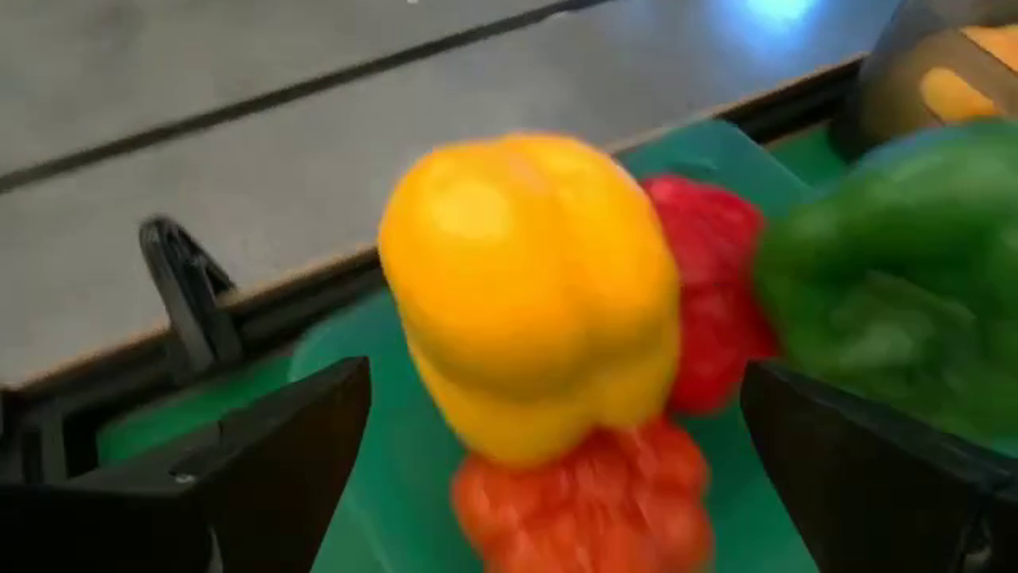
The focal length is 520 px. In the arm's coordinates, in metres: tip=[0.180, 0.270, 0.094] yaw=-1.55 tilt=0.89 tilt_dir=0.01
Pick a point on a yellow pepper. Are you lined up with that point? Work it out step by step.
Yellow pepper: pixel (532, 272)
Going straight down, the gripper lands at: (561, 381)
Offset right in the picture: about -0.007 m
Offset up in the picture: about 0.008 m
Picture right, in the arm's axes = (cos(yaw), sin(yaw)) = (cos(-1.55), sin(-1.55)) = (0.021, -1.000)
Picture up, in the arm's axes = (-sin(yaw), cos(yaw)) = (1.000, 0.021)
Move = offset right * picture right + offset up * picture up = -0.007 * (0.021, -1.000) + 0.008 * (1.000, 0.021) = (0.008, 0.007) m
Target = tip + move = (0.180, 0.270) + (0.008, 0.007) = (0.188, 0.277) m
Distance to move = sqrt(0.008^2 + 0.007^2) = 0.011 m
Lined up (within 0.02 m)? 0.011 < 0.02, so yes
